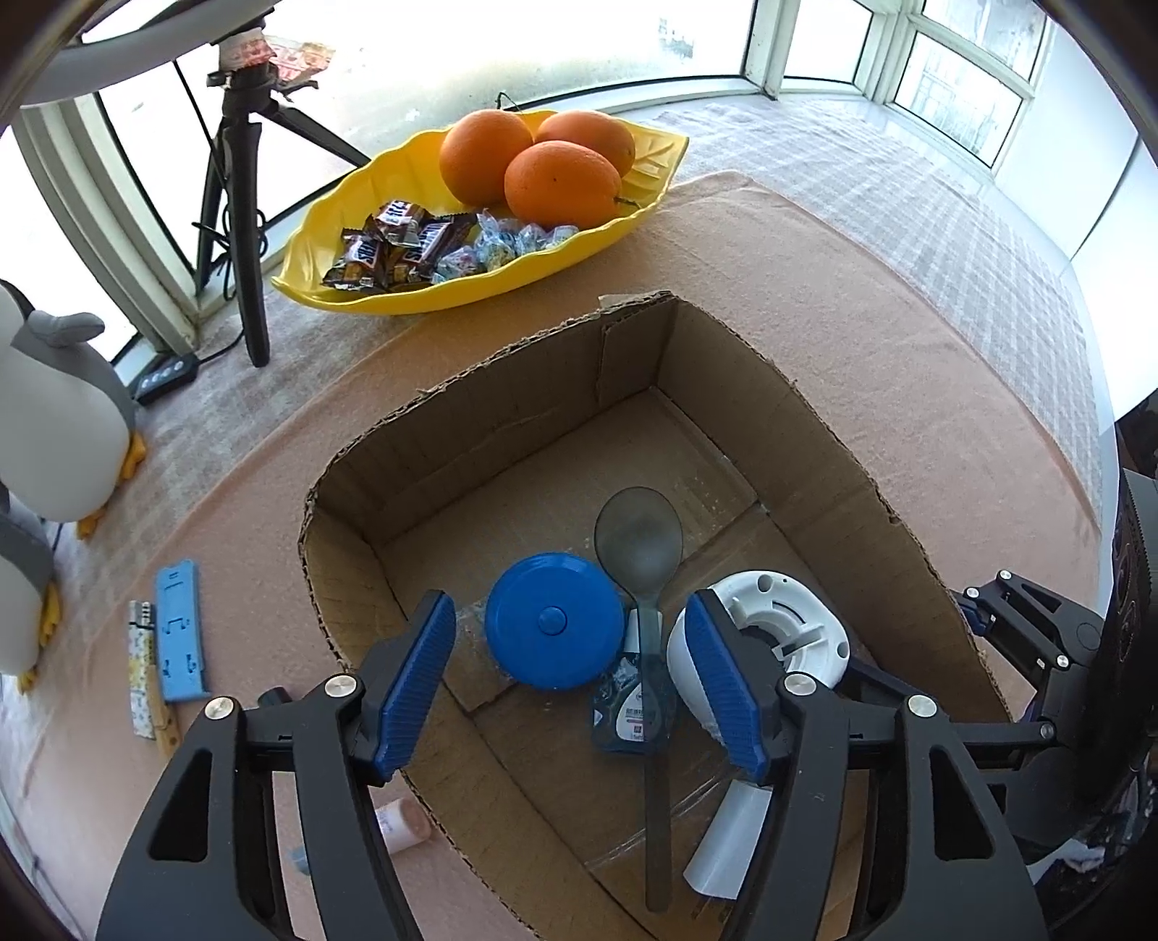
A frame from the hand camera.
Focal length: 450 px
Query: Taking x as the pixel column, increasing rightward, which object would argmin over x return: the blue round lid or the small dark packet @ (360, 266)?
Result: the small dark packet
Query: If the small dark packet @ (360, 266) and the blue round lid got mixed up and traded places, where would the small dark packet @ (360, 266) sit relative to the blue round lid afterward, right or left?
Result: right
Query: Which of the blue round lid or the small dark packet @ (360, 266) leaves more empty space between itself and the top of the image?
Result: the blue round lid
